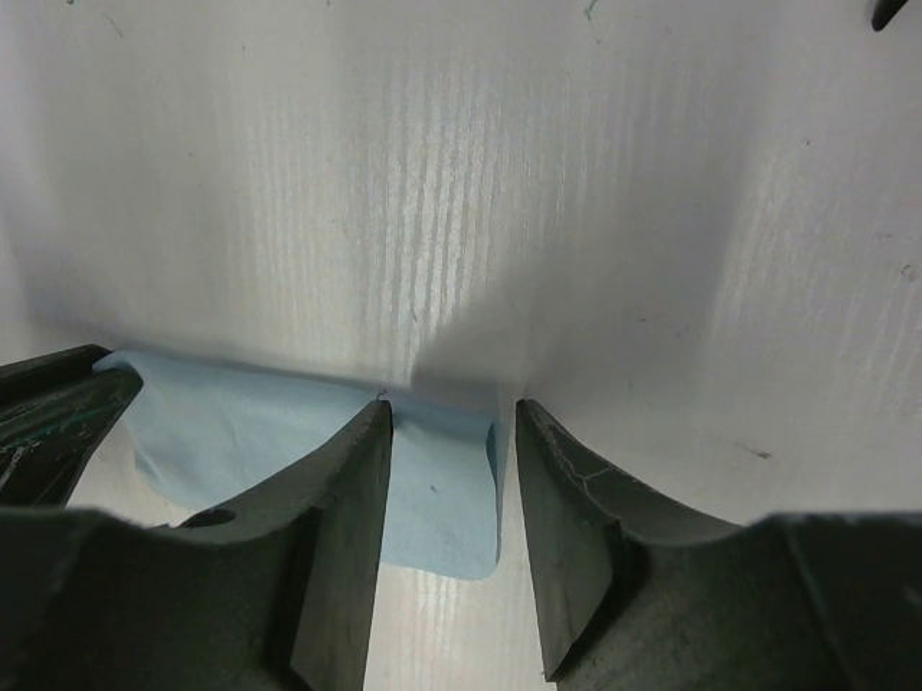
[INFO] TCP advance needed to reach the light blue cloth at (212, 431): 1.7cm
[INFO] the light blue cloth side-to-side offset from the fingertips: left by 8.3cm
